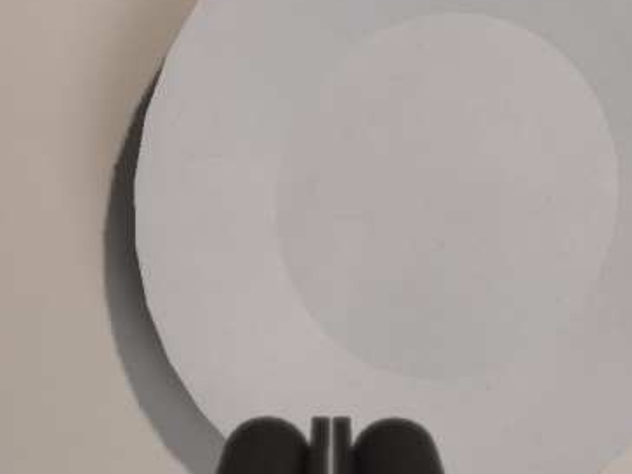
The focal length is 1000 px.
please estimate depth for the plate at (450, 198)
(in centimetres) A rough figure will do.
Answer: Around 41 cm.
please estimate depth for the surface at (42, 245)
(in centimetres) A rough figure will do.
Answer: Around 38 cm.
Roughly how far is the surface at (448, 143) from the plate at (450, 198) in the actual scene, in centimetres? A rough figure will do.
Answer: Around 2 cm.
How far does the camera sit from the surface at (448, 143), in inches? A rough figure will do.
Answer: Around 16 in.
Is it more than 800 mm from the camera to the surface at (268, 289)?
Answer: No.
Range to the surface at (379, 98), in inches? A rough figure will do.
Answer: Around 16 in.
